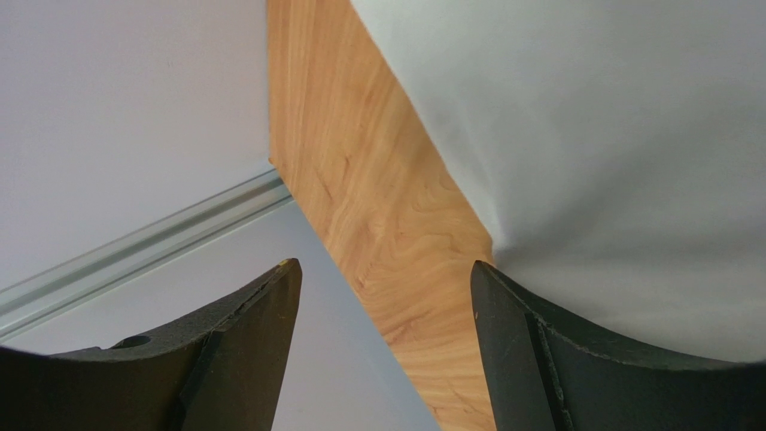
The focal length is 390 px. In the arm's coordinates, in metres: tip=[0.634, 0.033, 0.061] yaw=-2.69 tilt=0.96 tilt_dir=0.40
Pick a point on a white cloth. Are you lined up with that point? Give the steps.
White cloth: at (589, 99)
Going straight down, the gripper lands at: (458, 228)
Gap right in the picture ≈ 0.031 m
Gap up in the picture ≈ 0.075 m
Picture right, in the arm's axes = (cos(yaw), sin(yaw)) = (cos(-2.69), sin(-2.69)) = (-0.900, -0.436)
Picture up, in the arm's axes = (-sin(yaw), cos(yaw)) = (0.436, -0.900)
Move = gap right × picture right + gap up × picture up = 0.031 × (-0.900, -0.436) + 0.075 × (0.436, -0.900) = (0.005, -0.081) m
New position = tip + move = (0.634, 0.033) + (0.005, -0.081) = (0.639, -0.048) m
Length of the move = √(0.005² + (-0.081)²) = 0.081 m
Lined up (within 0.02 m)? 0.081 ≥ 0.02, so no
